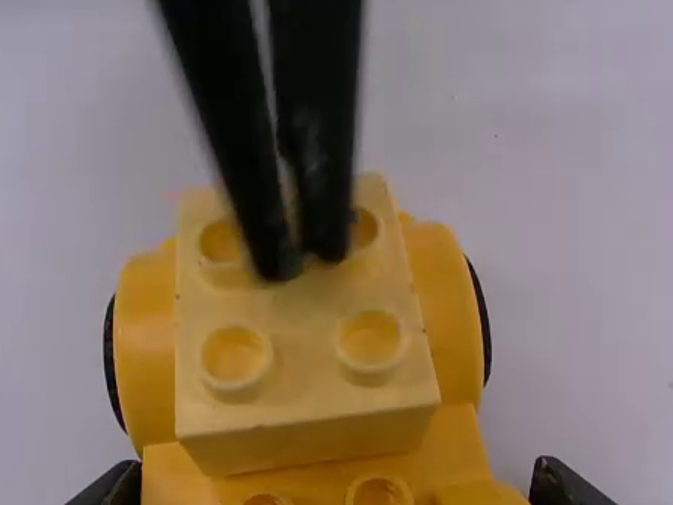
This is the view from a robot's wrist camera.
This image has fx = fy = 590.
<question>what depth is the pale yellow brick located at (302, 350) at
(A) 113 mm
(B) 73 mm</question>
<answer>(B) 73 mm</answer>
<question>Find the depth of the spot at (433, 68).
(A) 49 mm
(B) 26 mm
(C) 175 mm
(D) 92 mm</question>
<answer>(C) 175 mm</answer>
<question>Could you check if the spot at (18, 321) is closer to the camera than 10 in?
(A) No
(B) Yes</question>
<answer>(B) Yes</answer>
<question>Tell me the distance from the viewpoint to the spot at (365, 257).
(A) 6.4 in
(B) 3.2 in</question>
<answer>(B) 3.2 in</answer>
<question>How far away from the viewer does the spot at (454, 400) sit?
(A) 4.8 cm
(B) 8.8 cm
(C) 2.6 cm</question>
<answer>(B) 8.8 cm</answer>
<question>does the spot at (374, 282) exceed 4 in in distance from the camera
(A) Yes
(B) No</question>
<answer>(B) No</answer>
